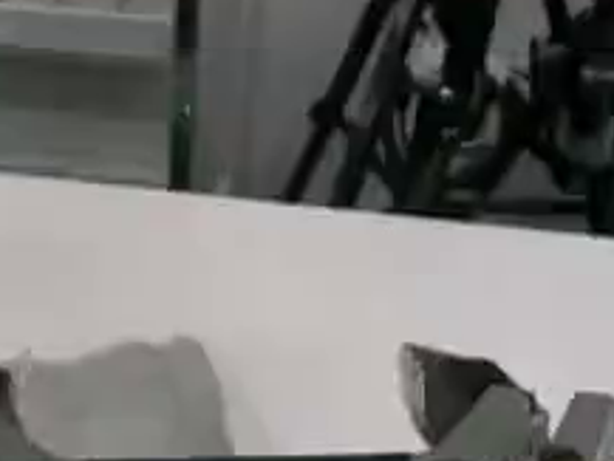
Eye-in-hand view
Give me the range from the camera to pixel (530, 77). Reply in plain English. The z-distance from the camera to pixel (530, 77) is 97.7 centimetres.
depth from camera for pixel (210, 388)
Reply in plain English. Pixel (210, 388) has a depth from the camera of 35.2 centimetres.
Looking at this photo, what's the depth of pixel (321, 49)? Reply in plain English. The depth of pixel (321, 49) is 128.8 centimetres.
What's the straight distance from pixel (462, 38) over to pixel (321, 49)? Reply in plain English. The estimated distance from pixel (321, 49) to pixel (462, 38) is 45.7 centimetres.
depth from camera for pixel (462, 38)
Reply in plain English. The depth of pixel (462, 38) is 85.5 centimetres.
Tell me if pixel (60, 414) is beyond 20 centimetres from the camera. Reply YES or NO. YES.
